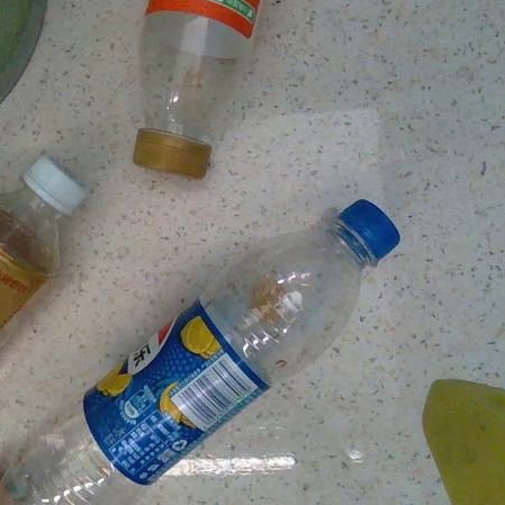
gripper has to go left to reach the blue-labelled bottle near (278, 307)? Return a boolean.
False
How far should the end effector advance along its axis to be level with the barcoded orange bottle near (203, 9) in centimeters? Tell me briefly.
Roughly 15.9 centimeters ahead of the tips.
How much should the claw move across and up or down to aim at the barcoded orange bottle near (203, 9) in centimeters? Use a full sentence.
Move 0.0 centimeters to the left and 7.8 centimeters up to align with the barcoded orange bottle near (203, 9).
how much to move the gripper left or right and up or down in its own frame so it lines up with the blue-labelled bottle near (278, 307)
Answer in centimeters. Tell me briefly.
Shift 3.5 centimeters to the right and 4.5 centimeters down.
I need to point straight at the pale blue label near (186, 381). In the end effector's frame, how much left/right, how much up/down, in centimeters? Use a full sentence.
The gripper should go 0.7 centimeters to the left and 7.2 centimeters down.
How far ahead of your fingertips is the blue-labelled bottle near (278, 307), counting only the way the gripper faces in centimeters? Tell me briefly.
The blue-labelled bottle near (278, 307) is 9.9 centimeters ahead.
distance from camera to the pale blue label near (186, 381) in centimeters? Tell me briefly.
19.7 centimeters.
